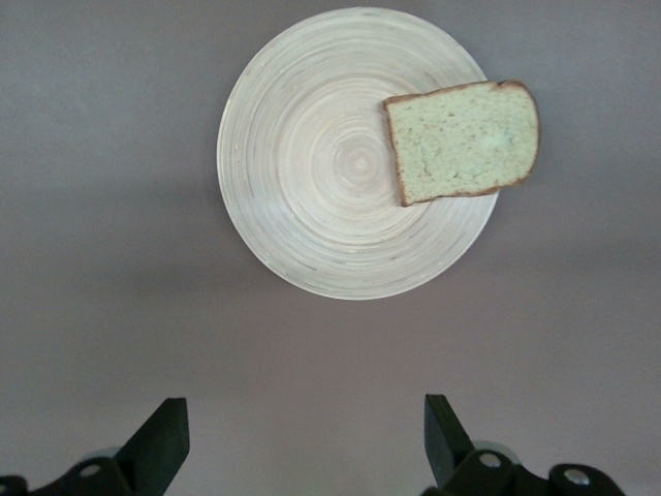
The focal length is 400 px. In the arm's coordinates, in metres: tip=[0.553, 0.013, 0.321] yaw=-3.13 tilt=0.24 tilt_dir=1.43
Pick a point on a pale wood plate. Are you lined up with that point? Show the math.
Pale wood plate: pixel (310, 176)
Where the gripper would land: (334, 218)
Error right in the picture ≈ -0.026 m
Error up in the picture ≈ 0.049 m
Picture right, in the arm's axes = (cos(yaw), sin(yaw)) = (cos(-3.13), sin(-3.13)) = (-1.000, -0.012)
Picture up, in the arm's axes = (-sin(yaw), cos(yaw)) = (0.012, -1.000)
Move = error right × picture right + error up × picture up = -0.026 × (-1.000, -0.012) + 0.049 × (0.012, -1.000) = (0.027, -0.049) m
Goal = tip + move = (0.553, 0.013) + (0.027, -0.049) = (0.580, -0.036) m
Distance to move = √(0.027² + (-0.049)²) = 0.056 m
Lined up (within 0.02 m)? 0.056 ≥ 0.02, so no
